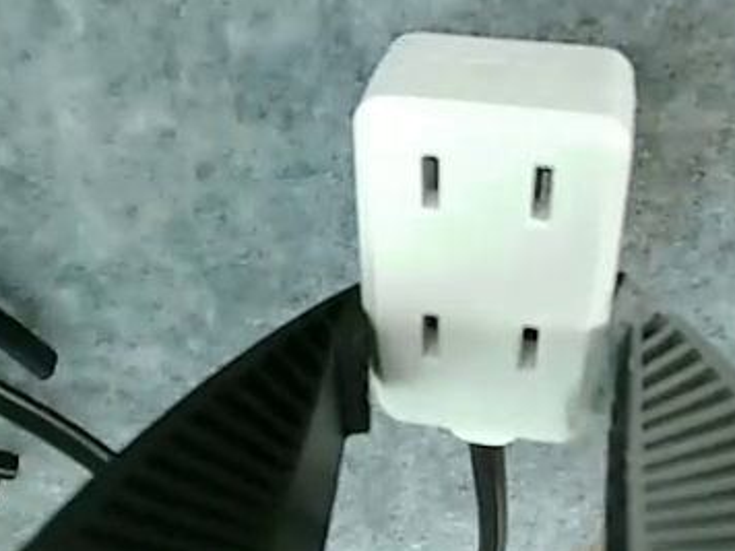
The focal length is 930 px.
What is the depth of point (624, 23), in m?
0.123
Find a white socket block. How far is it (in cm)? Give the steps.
Pixel: (494, 145)
Edge pixels: (360, 232), (617, 251)
Size in the image = sqrt((617 - 360)**2 + (251 - 232)**2) = 258 px
Real size ~ 3.1 cm
Depth = focal length * real size / size in the image = 930 * 3.1 / 258 = 11.2 cm
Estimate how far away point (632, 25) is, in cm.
12.3
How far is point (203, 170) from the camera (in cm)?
13.0
